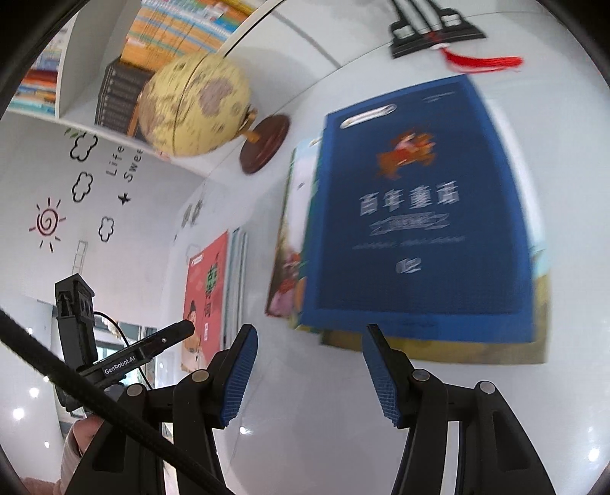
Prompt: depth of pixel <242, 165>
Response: 40.8 cm.

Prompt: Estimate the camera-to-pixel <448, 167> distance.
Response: 12.7 cm.

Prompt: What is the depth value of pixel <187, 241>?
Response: 59.4 cm.

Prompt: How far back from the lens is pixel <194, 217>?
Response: 60.1 cm.

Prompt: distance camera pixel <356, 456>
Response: 14.7 cm.

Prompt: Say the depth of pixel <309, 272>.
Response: 18.9 cm.

